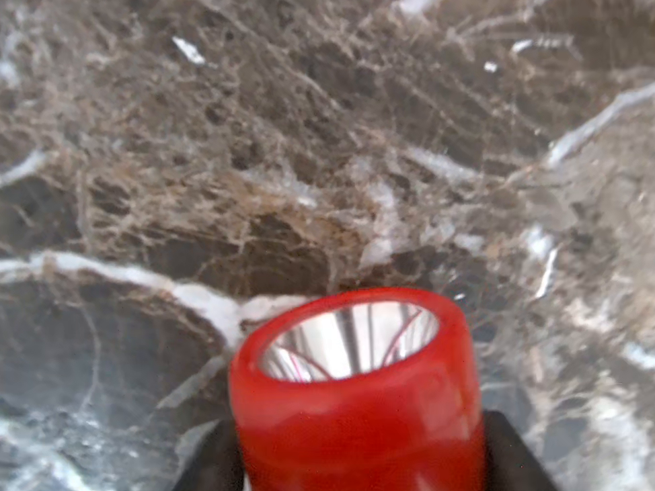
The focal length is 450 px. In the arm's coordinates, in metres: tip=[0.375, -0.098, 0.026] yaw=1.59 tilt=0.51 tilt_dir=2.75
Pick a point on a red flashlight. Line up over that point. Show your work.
Red flashlight: pixel (312, 391)
Spot straight below the gripper: (357, 438)
Gap right in the picture ≈ -0.013 m
Gap up in the picture ≈ 0.021 m
Picture right, in the arm's axes = (cos(yaw), sin(yaw)) = (cos(1.59), sin(1.59)) = (-0.019, 1.000)
Picture up, in the arm's axes = (-sin(yaw), cos(yaw)) = (-1.000, -0.019)
Move = gap right × picture right + gap up × picture up = -0.013 × (-0.019, 1.000) + 0.021 × (-1.000, -0.019) = (-0.021, -0.013) m
Target = tip + move = (0.375, -0.098) + (-0.021, -0.013) = (0.354, -0.111) m
Distance to move = √((-0.021)² + (-0.013)²) = 0.025 m
Lined up to begin with (within 0.02 m)? 0.025 ≥ 0.02, so no
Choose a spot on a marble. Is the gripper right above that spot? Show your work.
Marble: pixel (164, 58)
Spot straight below the gripper: (357, 438)
Gap right in the picture ≈ -0.041 m
Gap up in the picture ≈ 0.076 m
Picture right, in the arm's axes = (cos(yaw), sin(yaw)) = (cos(1.59), sin(1.59)) = (-0.019, 1.000)
Picture up, in the arm's axes = (-sin(yaw), cos(yaw)) = (-1.000, -0.019)
Move = gap right × picture right + gap up × picture up = -0.041 × (-0.019, 1.000) + 0.076 × (-1.000, -0.019) = (-0.075, -0.042) m
Target = tip + move = (0.375, -0.098) + (-0.075, -0.042) = (0.300, -0.140) m
Distance to move = √((-0.075)² + (-0.042)²) = 0.086 m
Lined up (within 0.02 m)? 0.086 ≥ 0.02, so no
